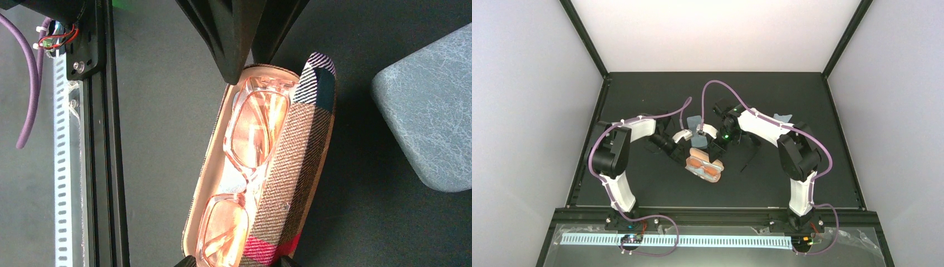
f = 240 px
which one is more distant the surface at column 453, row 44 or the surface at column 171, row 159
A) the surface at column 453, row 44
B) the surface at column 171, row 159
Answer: B
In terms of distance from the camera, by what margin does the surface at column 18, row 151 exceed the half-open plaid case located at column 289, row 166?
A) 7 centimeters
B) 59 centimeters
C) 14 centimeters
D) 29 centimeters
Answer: D
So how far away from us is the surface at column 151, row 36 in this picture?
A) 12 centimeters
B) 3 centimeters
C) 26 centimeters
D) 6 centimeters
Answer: C
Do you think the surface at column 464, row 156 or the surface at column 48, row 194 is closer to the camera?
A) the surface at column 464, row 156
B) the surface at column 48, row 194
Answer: A
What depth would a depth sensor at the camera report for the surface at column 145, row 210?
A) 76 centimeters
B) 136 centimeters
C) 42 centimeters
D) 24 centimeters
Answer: D
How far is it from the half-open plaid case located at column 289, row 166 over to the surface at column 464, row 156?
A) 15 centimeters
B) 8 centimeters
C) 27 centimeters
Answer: B
